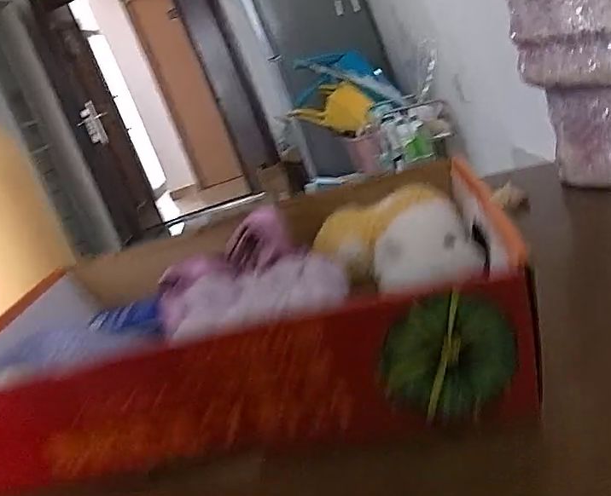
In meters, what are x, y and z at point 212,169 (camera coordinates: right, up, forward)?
(-0.713, 0.643, 5.056)

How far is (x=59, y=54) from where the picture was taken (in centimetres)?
411.9

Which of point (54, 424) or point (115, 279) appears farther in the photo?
point (115, 279)

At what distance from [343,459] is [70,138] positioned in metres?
4.140

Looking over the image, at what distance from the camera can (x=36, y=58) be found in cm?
397.5

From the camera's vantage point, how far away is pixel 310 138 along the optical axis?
10.162 feet

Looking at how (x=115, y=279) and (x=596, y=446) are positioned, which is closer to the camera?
(x=596, y=446)

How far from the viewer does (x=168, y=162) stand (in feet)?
16.581

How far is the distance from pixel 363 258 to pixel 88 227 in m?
3.862

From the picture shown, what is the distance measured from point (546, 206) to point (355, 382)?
339 mm

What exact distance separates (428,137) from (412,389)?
1844mm

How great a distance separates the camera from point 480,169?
193.4 centimetres

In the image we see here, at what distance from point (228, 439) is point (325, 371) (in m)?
0.061

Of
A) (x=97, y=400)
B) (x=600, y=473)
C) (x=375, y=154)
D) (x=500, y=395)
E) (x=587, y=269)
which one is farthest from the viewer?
(x=375, y=154)

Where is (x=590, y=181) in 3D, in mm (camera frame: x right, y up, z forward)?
(261, 75, 544)

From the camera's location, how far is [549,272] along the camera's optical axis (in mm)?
399

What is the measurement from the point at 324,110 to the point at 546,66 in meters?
2.392

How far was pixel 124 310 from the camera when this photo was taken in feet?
1.569

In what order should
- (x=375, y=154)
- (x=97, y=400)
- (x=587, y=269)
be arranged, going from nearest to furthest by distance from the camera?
1. (x=97, y=400)
2. (x=587, y=269)
3. (x=375, y=154)

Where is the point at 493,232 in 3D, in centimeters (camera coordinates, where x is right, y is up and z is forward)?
(9.2, 1.2, 30.4)

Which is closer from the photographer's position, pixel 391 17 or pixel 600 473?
pixel 600 473

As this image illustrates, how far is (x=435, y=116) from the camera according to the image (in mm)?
2070

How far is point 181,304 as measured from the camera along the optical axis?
42.2 centimetres
